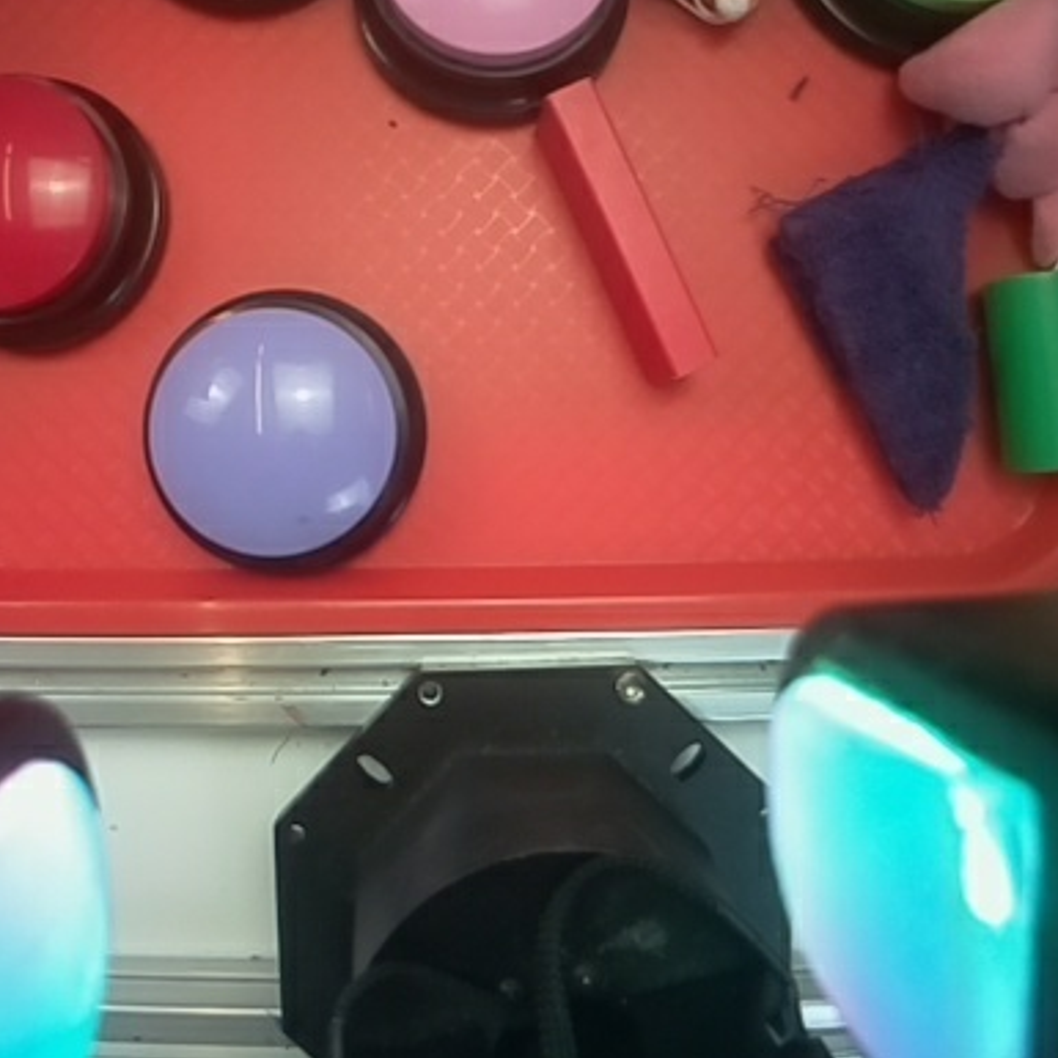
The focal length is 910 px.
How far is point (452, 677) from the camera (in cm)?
27.4
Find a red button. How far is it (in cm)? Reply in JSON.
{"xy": [1, 196], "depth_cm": 25.6}
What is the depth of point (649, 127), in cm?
29.1
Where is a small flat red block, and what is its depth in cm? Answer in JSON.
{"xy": [625, 229], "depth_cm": 26.0}
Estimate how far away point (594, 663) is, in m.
0.28
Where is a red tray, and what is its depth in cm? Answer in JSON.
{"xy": [496, 509], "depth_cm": 28.7}
